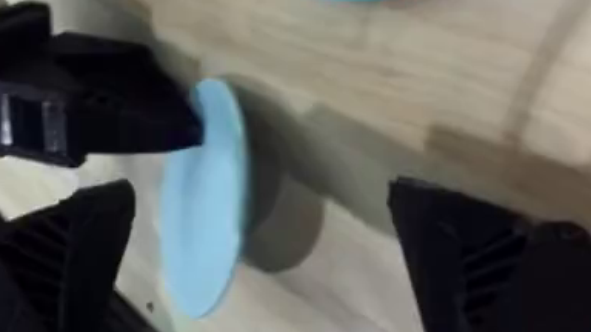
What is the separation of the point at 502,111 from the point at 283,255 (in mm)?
140

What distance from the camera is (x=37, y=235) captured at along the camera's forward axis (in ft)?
0.49

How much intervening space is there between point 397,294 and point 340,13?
118mm

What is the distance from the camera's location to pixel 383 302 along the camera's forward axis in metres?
0.25

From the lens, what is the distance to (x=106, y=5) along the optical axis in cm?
32.9

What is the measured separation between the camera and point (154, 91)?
0.936 ft

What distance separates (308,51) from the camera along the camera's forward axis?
0.23 metres

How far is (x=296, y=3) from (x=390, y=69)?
0.166ft

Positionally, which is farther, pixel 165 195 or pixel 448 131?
pixel 165 195

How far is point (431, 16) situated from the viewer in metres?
0.19

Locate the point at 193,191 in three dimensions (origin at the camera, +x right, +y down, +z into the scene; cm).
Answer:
(-5.4, 1.3, 29.6)

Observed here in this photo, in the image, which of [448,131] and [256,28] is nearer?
[448,131]

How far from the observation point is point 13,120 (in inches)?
9.75

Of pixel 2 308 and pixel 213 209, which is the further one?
pixel 213 209

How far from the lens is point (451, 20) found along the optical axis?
0.612 feet

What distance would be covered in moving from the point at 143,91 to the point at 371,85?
12.5 cm

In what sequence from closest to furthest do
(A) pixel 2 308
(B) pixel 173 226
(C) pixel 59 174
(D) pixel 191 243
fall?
(A) pixel 2 308
(D) pixel 191 243
(B) pixel 173 226
(C) pixel 59 174

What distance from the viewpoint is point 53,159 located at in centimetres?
25.2

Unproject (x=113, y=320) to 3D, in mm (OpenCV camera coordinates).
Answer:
(-146, 124, 445)

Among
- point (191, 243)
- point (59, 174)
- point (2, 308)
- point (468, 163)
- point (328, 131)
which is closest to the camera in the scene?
point (2, 308)

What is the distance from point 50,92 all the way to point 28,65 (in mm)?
35

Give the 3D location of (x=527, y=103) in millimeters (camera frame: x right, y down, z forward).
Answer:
(71, -19, 178)

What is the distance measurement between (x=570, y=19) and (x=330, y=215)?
12.7cm
